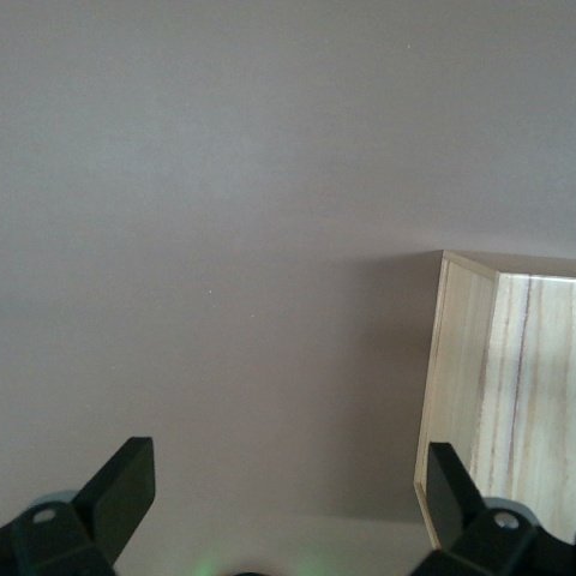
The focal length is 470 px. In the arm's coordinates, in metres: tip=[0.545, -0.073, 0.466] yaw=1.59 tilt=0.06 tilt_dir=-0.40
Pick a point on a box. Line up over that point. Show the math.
Box: at (557, 396)
Going straight down, the gripper lands at: (321, 289)
Offset right in the image ~ 0.224 m
Offset up in the image ~ -0.076 m
Image right, in the arm's axes = (cos(yaw), sin(yaw)) = (cos(1.59), sin(1.59)) = (-0.019, 1.000)
Image up, in the arm's axes = (-sin(yaw), cos(yaw)) = (-1.000, -0.019)
Move = offset right * image right + offset up * image up = 0.224 * (-0.019, 1.000) + (-0.076) * (-1.000, -0.019) = (0.072, 0.225) m
Target = tip + move = (0.545, -0.073) + (0.072, 0.225) = (0.617, 0.152) m
Length of the move = sqrt(0.072**2 + 0.225**2) = 0.236 m
Lined up already (within 0.02 m)? 0.236 >= 0.02, so no
